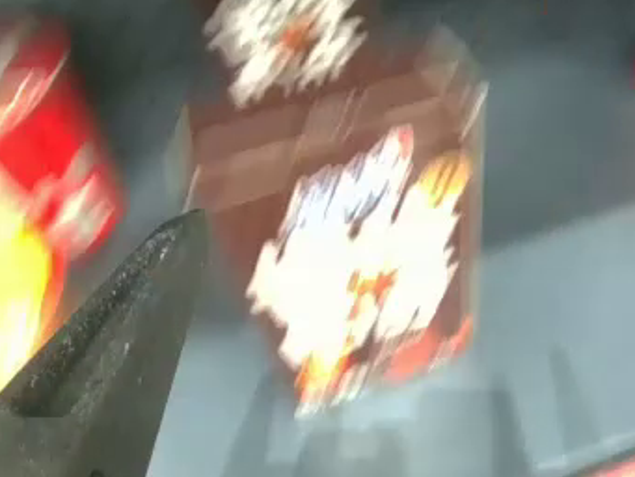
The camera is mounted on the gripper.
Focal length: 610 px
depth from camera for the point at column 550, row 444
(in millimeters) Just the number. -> 261
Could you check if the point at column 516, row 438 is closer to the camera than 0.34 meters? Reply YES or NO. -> YES
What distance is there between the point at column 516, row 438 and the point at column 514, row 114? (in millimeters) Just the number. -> 224
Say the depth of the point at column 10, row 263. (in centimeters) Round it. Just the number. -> 23
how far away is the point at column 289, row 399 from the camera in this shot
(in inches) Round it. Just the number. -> 12
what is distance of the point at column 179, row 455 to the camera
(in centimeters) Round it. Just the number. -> 29
